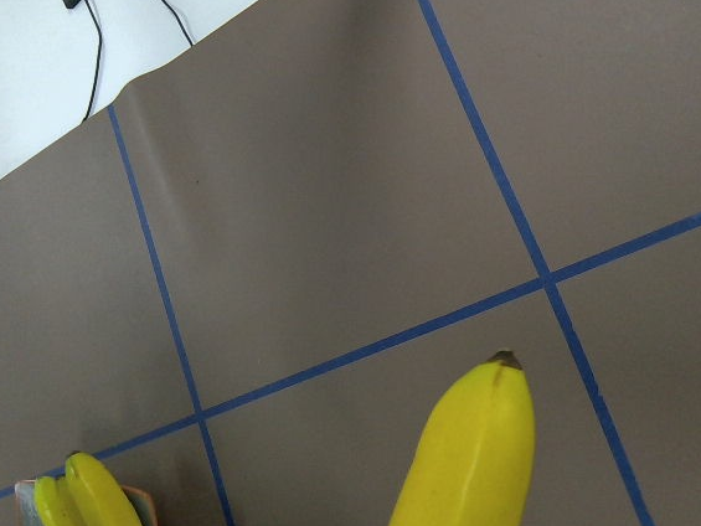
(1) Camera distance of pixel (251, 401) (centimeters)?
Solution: 61.6 cm
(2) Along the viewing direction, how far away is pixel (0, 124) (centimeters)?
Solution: 97.8 cm
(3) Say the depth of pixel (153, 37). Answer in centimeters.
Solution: 84.4 cm
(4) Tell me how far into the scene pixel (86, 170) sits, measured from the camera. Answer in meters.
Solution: 0.736 m
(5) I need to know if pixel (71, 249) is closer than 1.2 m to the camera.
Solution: yes
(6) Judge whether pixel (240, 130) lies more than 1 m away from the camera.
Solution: no
